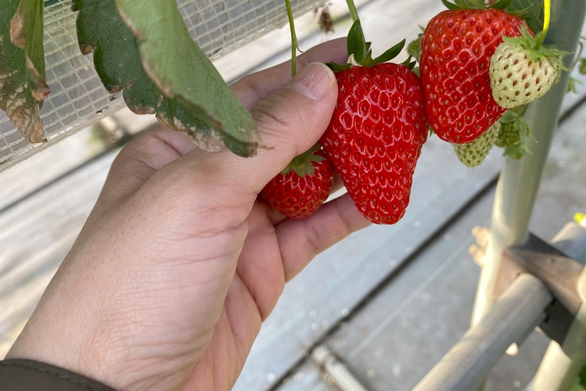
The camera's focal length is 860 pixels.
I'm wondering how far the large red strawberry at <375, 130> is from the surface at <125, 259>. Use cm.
9.6
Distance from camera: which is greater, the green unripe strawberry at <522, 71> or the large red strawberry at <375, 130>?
large red strawberry
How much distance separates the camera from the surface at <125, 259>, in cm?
29.3
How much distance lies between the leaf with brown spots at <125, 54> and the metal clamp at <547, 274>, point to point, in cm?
27.7
